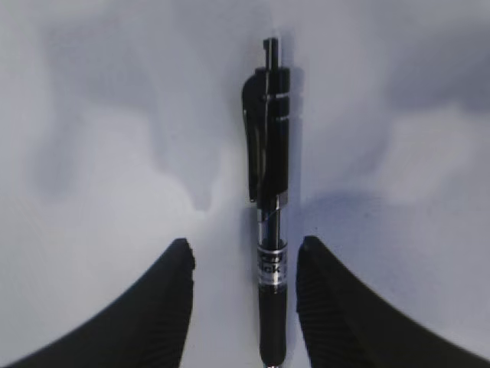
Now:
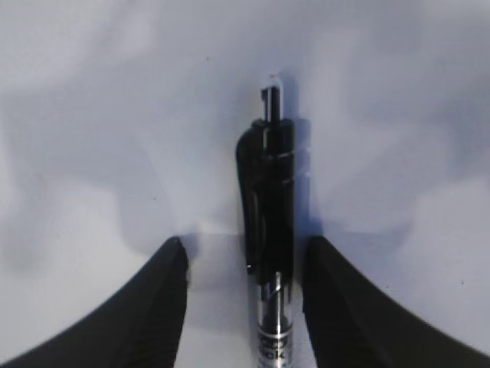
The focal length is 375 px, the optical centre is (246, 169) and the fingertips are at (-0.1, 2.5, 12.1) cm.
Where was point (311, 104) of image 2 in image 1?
[304, 55]
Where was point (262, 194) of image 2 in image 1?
[262, 129]
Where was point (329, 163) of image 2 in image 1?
[319, 107]
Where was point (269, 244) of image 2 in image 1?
[269, 174]
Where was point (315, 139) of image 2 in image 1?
[307, 86]
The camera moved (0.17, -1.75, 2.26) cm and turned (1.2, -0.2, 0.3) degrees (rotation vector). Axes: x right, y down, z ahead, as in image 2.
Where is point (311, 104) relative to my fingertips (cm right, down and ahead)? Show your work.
In image 1: (304, 55)
Lens distortion: small
Without the rotation = (304, 55) rotated by (-1.2, 0.2, -0.3) degrees = (304, 63)
Parallax in y = 63 − 104 = -41 px
Pixels from centre = 63 − 169 = -106 px
Depth = (focal length × move down − pixels from centre × move ahead) ÷ parallax = (375 × (-1.75) − (-106) × 2.26) ÷ (-41) = (-656.25 − (-239.56)) ÷ (-41) = -416.69 ÷ (-41) = 10.2 cm
Right of the camera = (x − centre x) × depth ÷ focal length = (311 − 246) × 10.2 ÷ 375 = 1.8 cm
Down from the camera = (y − centre y) × depth ÷ focal length = (104 − 169) × 10.2 ÷ 375 = -1.8 cm
From the fingertips = (right, down, depth) − fingertips = (1.8, -1.8, 10.2) − (-0.1, 2.5, 12.1) = (1.9, -4.3, -1.9) cm
Between the fingers? no
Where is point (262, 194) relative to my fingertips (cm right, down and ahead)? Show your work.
In image 1: (262, 129)
Lens distortion: small
Without the rotation = (262, 129) rotated by (-1.2, 0.2, -0.3) degrees = (263, 137)
Parallax in y = 137 − 194 = -57 px
Pixels from centre = 137 − 169 = -32 px
Depth = (focal length × move down − pixels from centre × move ahead) ÷ parallax = (375 × (-1.75) − (-32) × 2.26) ÷ (-57) = (-656.25 − (-72.32)) ÷ (-57) = -583.93 ÷ (-57) = 10.2 cm
Right of the camera = (x − centre x) × depth ÷ focal length = (262 − 246) × 10.2 ÷ 375 = 0.4 cm
Down from the camera = (y − centre y) × depth ÷ focal length = (194 − 169) × 10.2 ÷ 375 = 0.7 cm
From the fingertips = (right, down, depth) − fingertips = (0.4, 0.7, 10.2) − (-0.1, 2.5, 12.1) = (0.5, -1.8, -1.9) cm
Between the fingers? no
